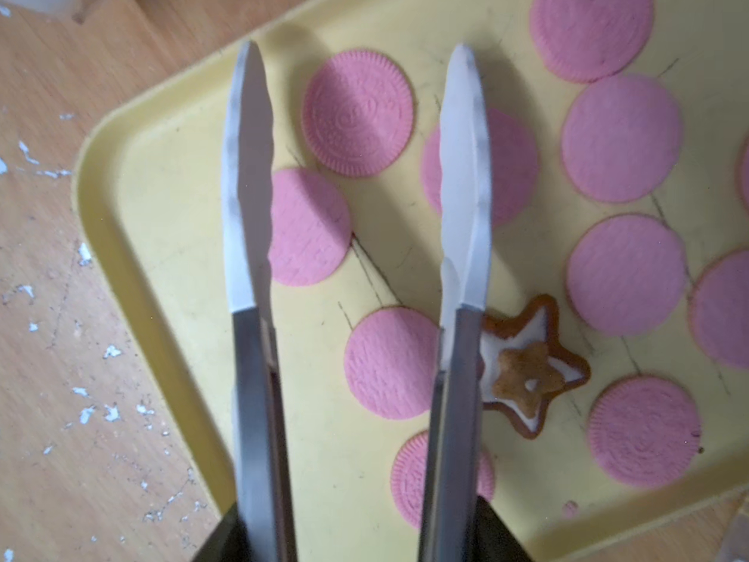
gripper aperture needed for the pink cookies at x=358, y=113 (m)? No need to be exact. 0.04m
In this picture, how far from the camera is the pink cookies at x=358, y=113 (m)? No need to be exact. 0.15m
Guess how far the yellow tray at x=166, y=215 is from the lens. [m] No need to be exact. 0.16m
What's the camera depth reading for the brown star cookie at x=528, y=370 (m)? No need to be exact. 0.14m
